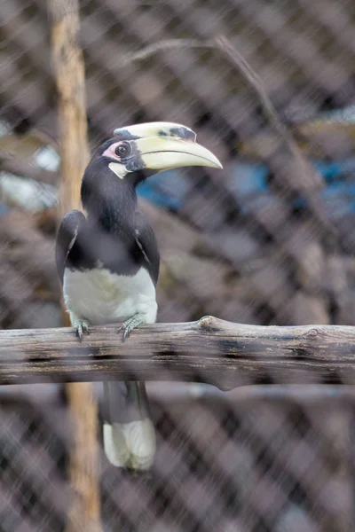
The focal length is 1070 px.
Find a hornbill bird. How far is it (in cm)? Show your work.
Pixel: (120, 263)
Opposite edges: (112, 463), (130, 128)
Size in pixels = √((130 − 112)² + (463 − 128)²) = 335 px
Physical size ≈ 50.0 cm
Depth = focal length × physical size / size in pixels = 1070 × 50.0 / 335 = 159.7 cm
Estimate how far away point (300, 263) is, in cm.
201.2
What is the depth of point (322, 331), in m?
1.217
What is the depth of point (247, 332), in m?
1.237
